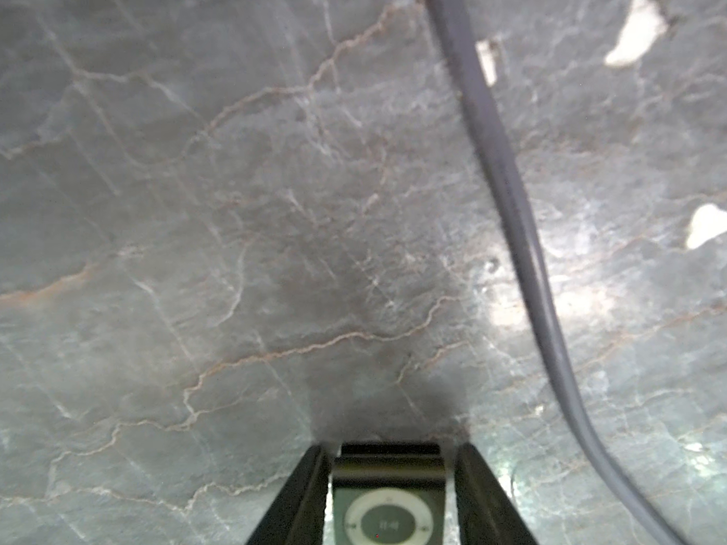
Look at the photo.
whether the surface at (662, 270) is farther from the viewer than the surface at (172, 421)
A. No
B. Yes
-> A.
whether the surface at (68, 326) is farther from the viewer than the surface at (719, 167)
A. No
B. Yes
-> B.
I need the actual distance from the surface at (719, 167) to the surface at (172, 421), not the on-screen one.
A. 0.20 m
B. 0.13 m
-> B.
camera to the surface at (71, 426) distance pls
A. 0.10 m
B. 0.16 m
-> A.
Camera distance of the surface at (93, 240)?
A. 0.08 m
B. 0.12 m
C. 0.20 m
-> A.
